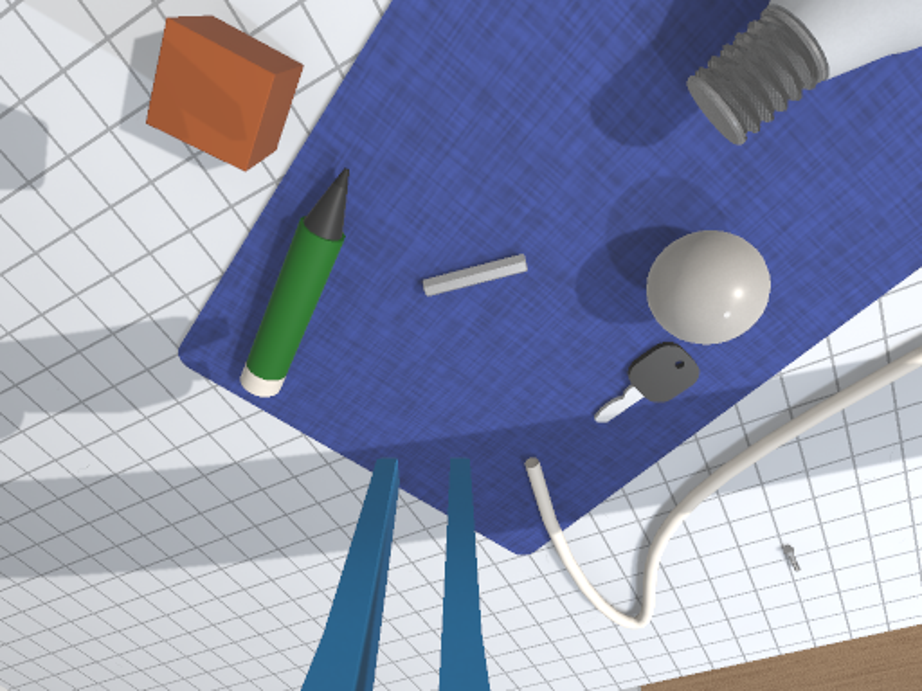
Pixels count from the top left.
To aim at the cube, where should the TCP go, across and up or down? A rough figure will do. Tell me briefly.
Answer:
Move the gripper 6 centimetres left and 6 centimetres up.
How far does the arm still need to advance before the fingertips are even with the bulb? A rough figure will do. Tell me briefly.
Answer:
That'd be 8 centimetres.
up or down in the picture so the gripper points at the bulb
Tell me briefly.
Answer:
It has to go up to point at the bulb.
Please estimate how far the ball lies ahead of the gripper tips along its pointing axis. A rough figure will do. Tell me briefly.
Answer:
Roughly 8 centimetres ahead of the tips.
